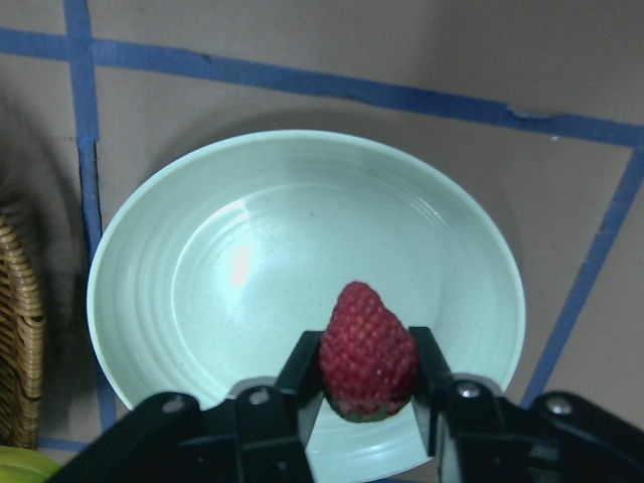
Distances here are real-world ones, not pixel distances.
The distance from pixel <607, 373> to pixel <74, 20> is 0.30 m.
Given pixel <44, 61> and pixel <607, 373>, the farther one from the lens is pixel <607, 373>.
Pixel <74, 20> is at a depth of 0.18 m.
Between pixel <240, 148> and pixel <26, 221>, the more distant from the lens is pixel <26, 221>.
The distance separating pixel <162, 93> and pixel <44, 61> is roughly 0.05 m.
Pixel <265, 162> has a depth from the camera of 0.19 m.
The depth of pixel <162, 93> is 0.19 m.
